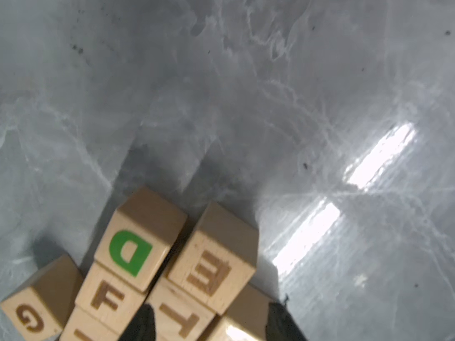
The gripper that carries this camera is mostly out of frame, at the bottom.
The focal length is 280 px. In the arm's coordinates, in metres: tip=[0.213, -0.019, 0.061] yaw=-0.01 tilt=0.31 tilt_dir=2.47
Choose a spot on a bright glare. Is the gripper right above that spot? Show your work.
Bright glare: pixel (386, 151)
Going straight down, the gripper lands at: (219, 268)
Error right in the image ≈ 0.066 m
Error up in the image ≈ 0.046 m
Image right, in the arm's axes = (cos(yaw), sin(yaw)) = (cos(-0.01), sin(-0.01)) = (1.000, -0.010)
Image up, in the arm's axes = (-sin(yaw), cos(yaw)) = (0.010, 1.000)
Move = error right · image right + error up · image up = 0.066 · (1.000, -0.010) + 0.046 · (0.010, 1.000) = (0.066, 0.045) m
Goal = tip + move = (0.213, -0.019) + (0.066, 0.045) = (0.279, 0.026) m
Distance to move = √(0.066² + 0.045²) = 0.080 m
Lined up (within 0.02 m)? 0.080 ≥ 0.02, so no
